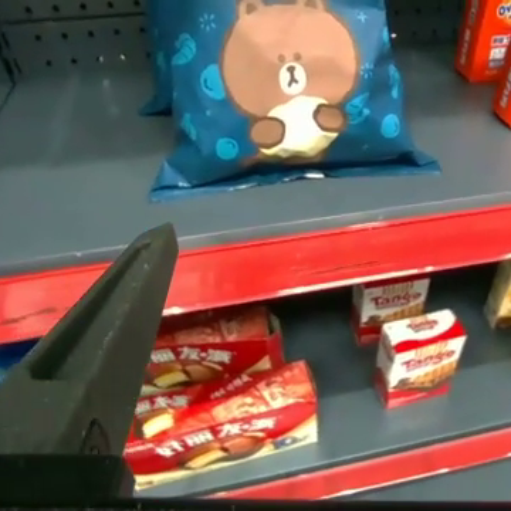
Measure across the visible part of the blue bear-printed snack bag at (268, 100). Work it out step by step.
Real span: about 15.7 cm
Opposite edges: (172, 100), (402, 100)
Span in the image = 402 - 172 = 230 px
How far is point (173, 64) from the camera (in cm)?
29.1
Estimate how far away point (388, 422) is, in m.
0.632
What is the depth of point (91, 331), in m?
0.089
